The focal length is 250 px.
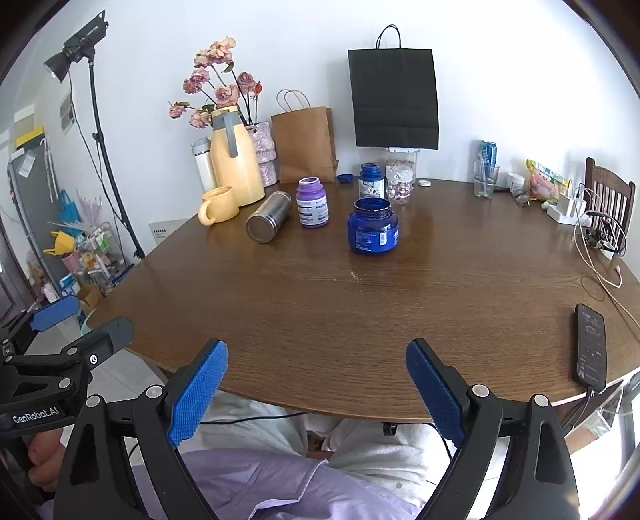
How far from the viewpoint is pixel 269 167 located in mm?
810

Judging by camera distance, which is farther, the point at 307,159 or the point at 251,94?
the point at 307,159

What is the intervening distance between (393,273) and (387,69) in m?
0.59

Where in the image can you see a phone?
(590, 346)

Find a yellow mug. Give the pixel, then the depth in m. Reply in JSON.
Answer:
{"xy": [217, 205], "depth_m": 0.588}

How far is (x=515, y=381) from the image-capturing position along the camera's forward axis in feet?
0.61

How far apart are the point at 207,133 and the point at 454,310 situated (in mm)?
1054

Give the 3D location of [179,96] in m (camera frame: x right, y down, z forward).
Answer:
(-0.598, -0.762, 0.735)

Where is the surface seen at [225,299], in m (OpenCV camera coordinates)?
(-0.143, 0.042, 0.362)

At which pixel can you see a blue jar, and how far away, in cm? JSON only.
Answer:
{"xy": [373, 231], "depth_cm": 37.6}

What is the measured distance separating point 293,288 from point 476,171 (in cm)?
65.8

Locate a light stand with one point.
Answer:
[99,132]

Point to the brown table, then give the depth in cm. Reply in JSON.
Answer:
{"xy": [359, 304], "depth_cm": 32.4}

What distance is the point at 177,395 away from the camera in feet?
0.22

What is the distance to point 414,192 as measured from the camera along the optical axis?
647 millimetres

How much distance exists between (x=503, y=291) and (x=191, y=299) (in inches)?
19.68

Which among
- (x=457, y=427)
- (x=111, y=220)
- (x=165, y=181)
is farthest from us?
(x=111, y=220)

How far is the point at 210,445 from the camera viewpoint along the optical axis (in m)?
0.29

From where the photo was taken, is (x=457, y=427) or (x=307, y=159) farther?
(x=307, y=159)

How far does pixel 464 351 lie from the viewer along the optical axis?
0.24 m

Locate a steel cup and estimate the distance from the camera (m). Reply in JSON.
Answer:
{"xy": [268, 217], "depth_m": 0.458}

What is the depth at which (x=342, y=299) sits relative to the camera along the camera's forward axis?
0.33 metres

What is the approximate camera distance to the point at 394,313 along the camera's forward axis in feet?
0.99
